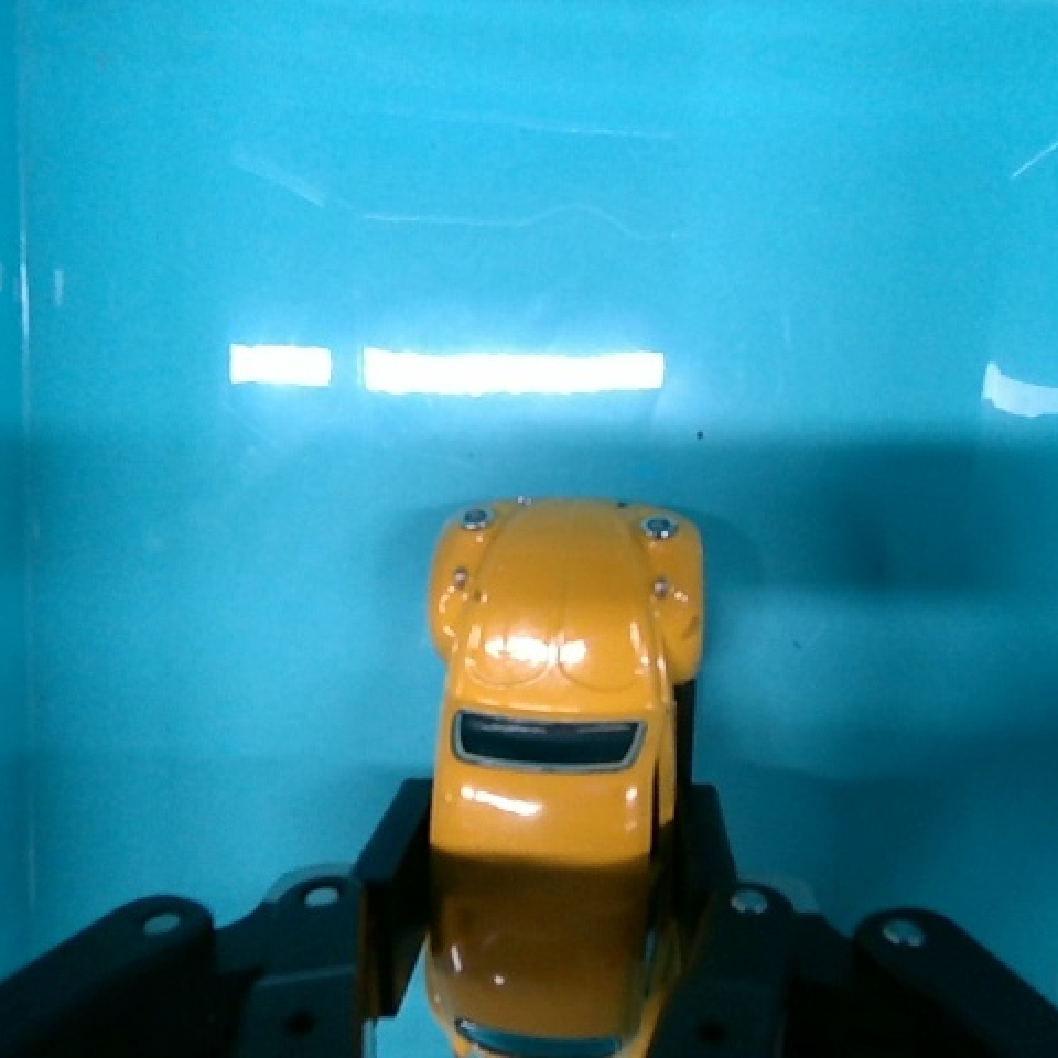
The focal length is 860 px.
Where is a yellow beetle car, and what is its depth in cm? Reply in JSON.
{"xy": [563, 600], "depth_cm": 13.6}
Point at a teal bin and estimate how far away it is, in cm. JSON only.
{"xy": [920, 292], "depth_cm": 15.9}
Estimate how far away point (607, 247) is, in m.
0.161
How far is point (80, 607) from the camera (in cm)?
17.4
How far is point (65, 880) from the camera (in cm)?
18.2
